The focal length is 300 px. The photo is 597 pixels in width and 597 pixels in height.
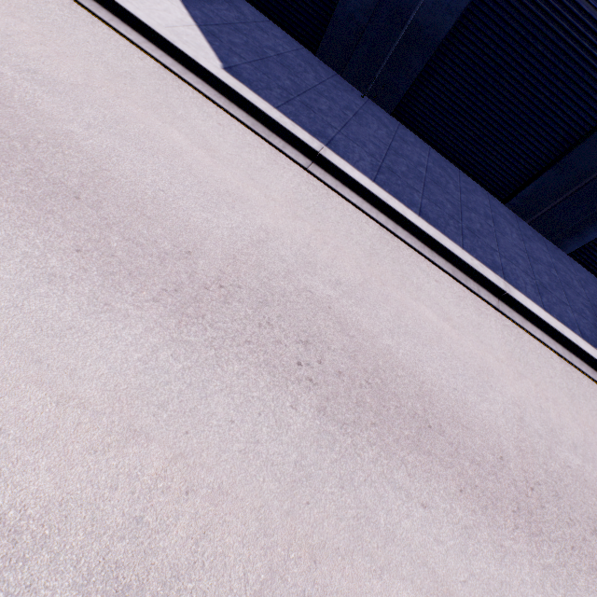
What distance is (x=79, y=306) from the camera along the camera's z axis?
8.93 feet

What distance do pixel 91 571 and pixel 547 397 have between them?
6925mm

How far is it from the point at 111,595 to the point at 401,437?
9.69ft

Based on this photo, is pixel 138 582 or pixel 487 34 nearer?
pixel 138 582

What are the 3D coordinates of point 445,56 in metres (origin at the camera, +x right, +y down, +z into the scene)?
(4.26, -7.01, 8.65)

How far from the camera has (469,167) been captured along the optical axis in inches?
404

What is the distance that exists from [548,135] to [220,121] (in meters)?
9.79

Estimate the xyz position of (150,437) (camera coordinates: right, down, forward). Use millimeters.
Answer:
(-1213, 1137, 2449)

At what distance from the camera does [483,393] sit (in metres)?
4.73

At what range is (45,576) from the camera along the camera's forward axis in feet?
6.02

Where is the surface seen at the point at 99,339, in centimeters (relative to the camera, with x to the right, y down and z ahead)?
(-177, 36, 266)

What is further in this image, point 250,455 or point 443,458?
point 443,458

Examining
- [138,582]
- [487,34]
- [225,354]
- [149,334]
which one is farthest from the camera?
[487,34]

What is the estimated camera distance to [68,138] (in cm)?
366

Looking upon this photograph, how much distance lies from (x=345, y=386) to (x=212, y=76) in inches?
240

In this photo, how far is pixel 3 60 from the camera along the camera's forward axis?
384 cm

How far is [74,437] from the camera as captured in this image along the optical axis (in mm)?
2234

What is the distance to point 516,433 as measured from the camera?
4582 mm

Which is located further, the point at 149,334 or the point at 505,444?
the point at 505,444

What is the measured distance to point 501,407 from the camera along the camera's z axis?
15.6 ft

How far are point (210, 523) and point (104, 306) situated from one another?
2096mm

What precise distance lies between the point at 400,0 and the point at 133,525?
11699 millimetres

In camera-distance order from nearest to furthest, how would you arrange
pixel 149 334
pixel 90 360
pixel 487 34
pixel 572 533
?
1. pixel 90 360
2. pixel 149 334
3. pixel 572 533
4. pixel 487 34
